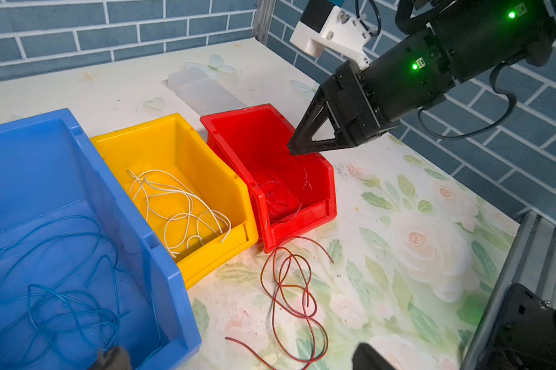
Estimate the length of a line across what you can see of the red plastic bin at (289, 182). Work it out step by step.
Actual size ≈ 17.9 cm
Edge pixels: (245, 108), (309, 230)
Size in pixels = √((309 − 245)² + (230 − 108)²) = 138 px
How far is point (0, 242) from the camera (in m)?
0.283
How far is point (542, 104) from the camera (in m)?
0.430
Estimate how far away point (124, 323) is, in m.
0.259
